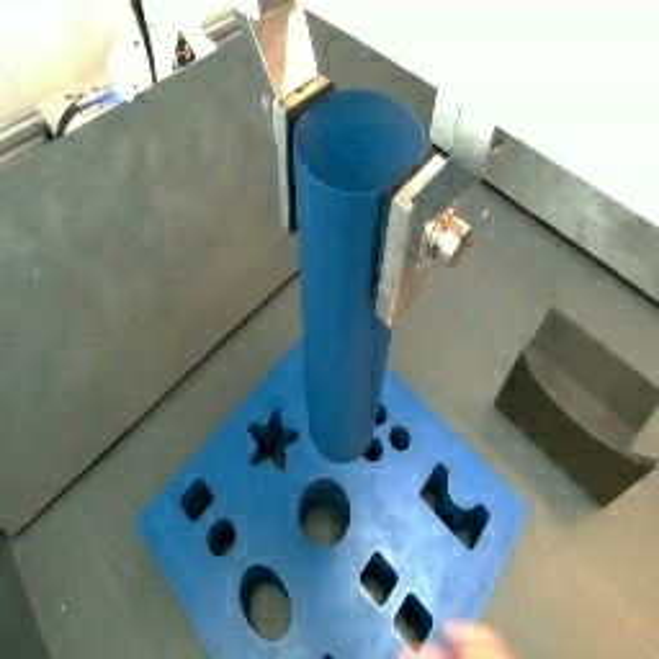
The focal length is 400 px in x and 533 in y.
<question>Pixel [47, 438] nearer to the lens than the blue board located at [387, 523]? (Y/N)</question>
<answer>N.</answer>
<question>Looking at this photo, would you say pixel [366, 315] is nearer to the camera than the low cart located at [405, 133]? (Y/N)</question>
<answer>No low cart visible.</answer>
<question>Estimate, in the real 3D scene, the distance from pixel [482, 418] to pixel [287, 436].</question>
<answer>About 20.5 cm.</answer>
